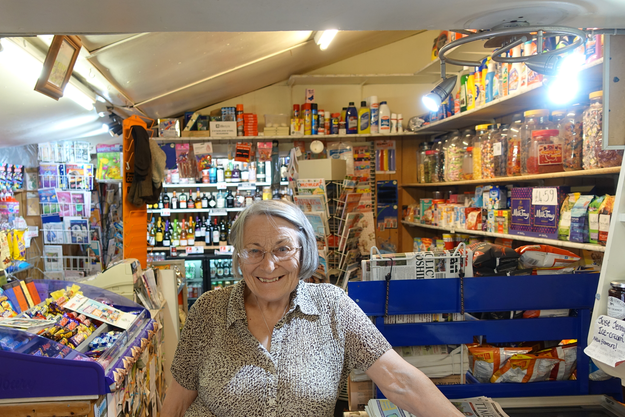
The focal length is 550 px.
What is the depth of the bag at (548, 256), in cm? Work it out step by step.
Edge pixels: (519, 258), (580, 256)
Physical size: about 24.2 cm
Apparent size = sqrt((580 - 519)^2 + (258 - 256)^2) = 61 px
Depth = focal length * physical size / apparent size = 550 * 24.2 / 61 = 218.2 cm
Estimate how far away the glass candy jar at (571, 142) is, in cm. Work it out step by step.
Edge pixels: (572, 106), (571, 171)
Physical size: about 24.2 cm
Apparent size = sqrt((572 - 571)^2 + (171 - 106)^2) = 65 px
Depth = focal length * physical size / apparent size = 550 * 24.2 / 65 = 204.8 cm
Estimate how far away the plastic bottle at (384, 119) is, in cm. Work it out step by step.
Edge pixels: (385, 101), (384, 133)
Physical size: about 23.1 cm
Apparent size = sqrt((385 - 384)^2 + (133 - 101)^2) = 32 px
Depth = focal length * physical size / apparent size = 550 * 23.1 / 32 = 397.0 cm
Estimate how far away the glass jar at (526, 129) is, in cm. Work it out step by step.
Edge pixels: (535, 109), (535, 173)
Physical size: about 27.6 cm
Apparent size = 173 - 109 = 64 px
Depth = focal length * physical size / apparent size = 550 * 27.6 / 64 = 237.2 cm
